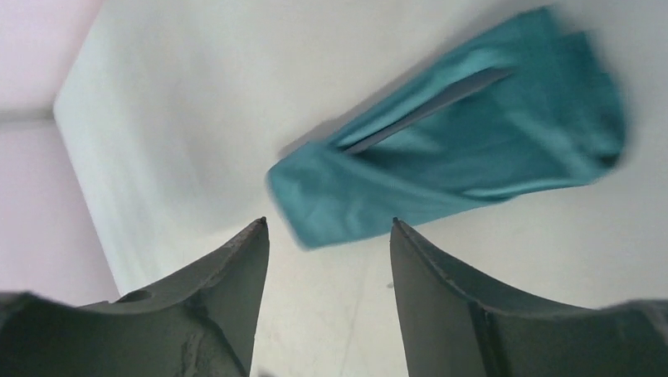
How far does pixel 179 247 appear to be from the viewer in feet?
1.790

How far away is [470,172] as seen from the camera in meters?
0.226

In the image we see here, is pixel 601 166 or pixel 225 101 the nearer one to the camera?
pixel 601 166

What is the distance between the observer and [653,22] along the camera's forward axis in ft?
0.561

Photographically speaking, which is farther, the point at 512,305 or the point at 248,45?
the point at 248,45

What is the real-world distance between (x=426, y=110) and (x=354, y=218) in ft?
0.344

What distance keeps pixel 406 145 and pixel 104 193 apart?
67.8 cm

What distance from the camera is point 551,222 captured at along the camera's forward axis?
21.9 cm

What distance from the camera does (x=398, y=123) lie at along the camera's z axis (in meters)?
0.249

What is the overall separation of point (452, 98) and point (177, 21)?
351 mm

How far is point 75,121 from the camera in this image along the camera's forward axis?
705mm

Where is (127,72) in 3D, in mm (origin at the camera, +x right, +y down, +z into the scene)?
(-304, -171, 519)

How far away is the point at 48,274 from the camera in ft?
2.532

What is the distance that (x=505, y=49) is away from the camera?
0.624 feet

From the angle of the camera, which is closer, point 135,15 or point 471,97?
point 471,97

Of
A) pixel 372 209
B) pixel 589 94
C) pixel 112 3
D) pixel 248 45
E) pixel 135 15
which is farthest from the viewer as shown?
pixel 112 3

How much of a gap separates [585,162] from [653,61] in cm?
5.7

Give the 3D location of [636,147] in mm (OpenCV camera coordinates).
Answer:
(159, -21, 186)

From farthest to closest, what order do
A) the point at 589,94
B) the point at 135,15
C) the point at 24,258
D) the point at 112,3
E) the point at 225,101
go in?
the point at 24,258, the point at 112,3, the point at 135,15, the point at 225,101, the point at 589,94

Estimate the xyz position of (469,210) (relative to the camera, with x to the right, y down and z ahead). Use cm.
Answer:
(9.1, 1.4, 24.0)

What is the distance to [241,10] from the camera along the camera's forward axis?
13.48 inches

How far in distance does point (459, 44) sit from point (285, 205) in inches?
7.55
